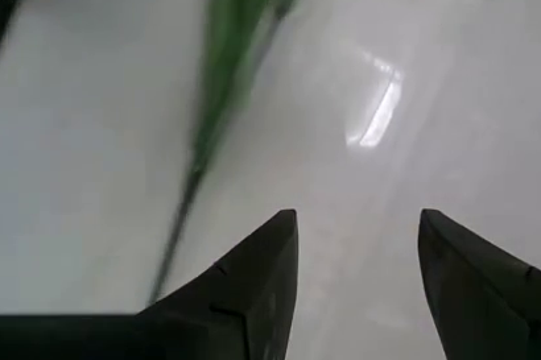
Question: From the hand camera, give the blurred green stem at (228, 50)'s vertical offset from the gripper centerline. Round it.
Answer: up by 3 cm

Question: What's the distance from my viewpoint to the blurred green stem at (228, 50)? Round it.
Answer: about 20 cm

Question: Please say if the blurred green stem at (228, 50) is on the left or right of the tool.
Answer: left

